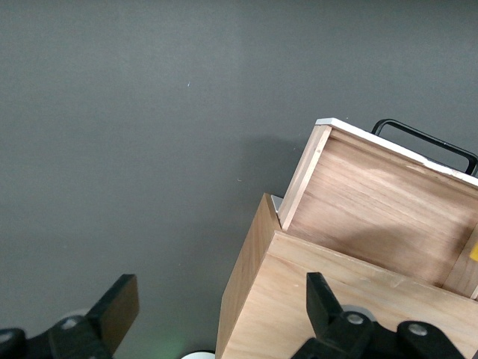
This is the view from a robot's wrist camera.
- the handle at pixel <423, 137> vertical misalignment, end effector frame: Up by 4.1 inches.
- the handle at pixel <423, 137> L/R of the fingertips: Right.
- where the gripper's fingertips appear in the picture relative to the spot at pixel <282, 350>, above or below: Above.
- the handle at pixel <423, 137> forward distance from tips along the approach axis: 9.7 inches.
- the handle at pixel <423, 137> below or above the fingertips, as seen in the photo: Above.
